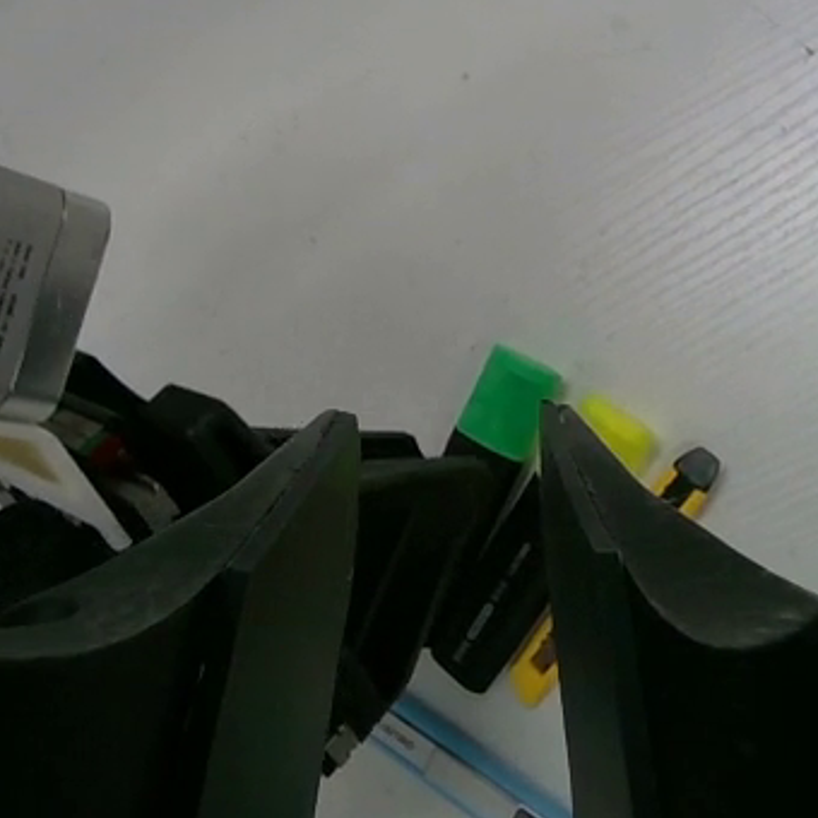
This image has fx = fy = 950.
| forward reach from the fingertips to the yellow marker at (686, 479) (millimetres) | 66 |
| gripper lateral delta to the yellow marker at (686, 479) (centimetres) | 6.9 to the right |
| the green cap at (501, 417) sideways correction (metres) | 0.013 to the right |
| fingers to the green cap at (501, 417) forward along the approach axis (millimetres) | 93 |
